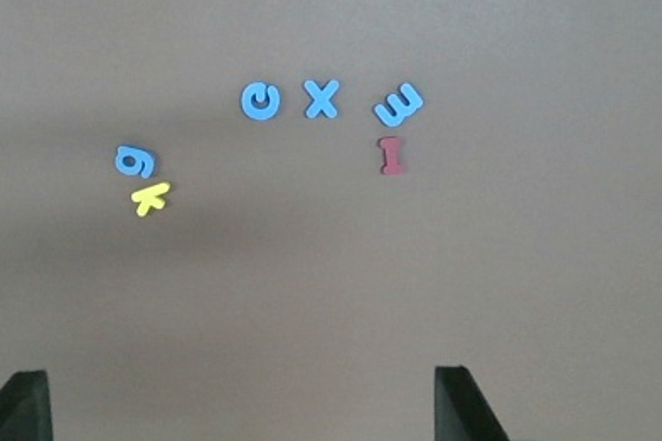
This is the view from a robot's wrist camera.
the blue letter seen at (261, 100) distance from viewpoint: 54.9 cm.
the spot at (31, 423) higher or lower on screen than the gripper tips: Lower.
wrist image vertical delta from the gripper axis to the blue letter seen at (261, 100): 4.9 cm up.
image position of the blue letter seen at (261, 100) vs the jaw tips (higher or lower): Higher.
